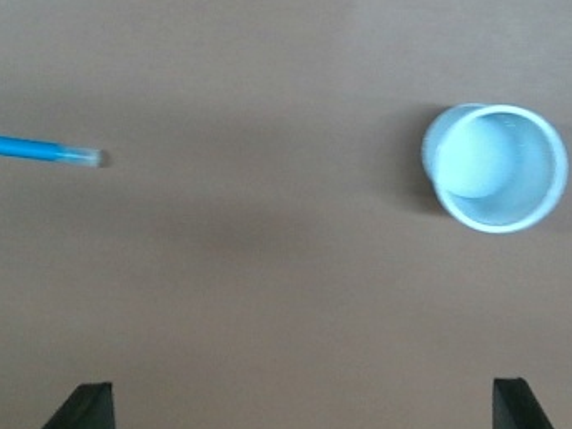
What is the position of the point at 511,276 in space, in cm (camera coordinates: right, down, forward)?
(19.3, 5.3, 54.1)

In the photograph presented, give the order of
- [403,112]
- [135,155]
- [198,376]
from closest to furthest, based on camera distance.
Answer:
[403,112]
[135,155]
[198,376]

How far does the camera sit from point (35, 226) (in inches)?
23.00

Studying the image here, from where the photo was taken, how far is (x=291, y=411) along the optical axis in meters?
0.594

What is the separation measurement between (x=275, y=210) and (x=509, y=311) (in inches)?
8.66

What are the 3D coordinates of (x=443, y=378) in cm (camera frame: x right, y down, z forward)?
(13.9, 14.4, 56.9)

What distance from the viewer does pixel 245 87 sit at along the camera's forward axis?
533mm

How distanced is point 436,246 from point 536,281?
0.091 m

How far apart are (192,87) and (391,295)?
24.5 centimetres

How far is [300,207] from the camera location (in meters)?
0.550

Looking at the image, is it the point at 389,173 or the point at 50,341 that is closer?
the point at 389,173

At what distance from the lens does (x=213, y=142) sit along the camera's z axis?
21.55 inches

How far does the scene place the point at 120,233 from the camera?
0.576 m

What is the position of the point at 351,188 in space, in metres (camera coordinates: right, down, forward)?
(0.056, -0.022, 0.541)

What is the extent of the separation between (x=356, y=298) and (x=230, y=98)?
0.662ft

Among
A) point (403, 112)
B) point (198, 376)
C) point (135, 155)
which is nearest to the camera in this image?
point (403, 112)

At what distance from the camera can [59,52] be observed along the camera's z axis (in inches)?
21.52

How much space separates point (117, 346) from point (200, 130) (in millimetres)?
210

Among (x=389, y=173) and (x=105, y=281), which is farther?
(x=105, y=281)

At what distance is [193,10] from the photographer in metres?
0.525

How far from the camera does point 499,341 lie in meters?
0.555

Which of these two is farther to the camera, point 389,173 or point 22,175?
point 22,175

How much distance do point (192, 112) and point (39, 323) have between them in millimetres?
238
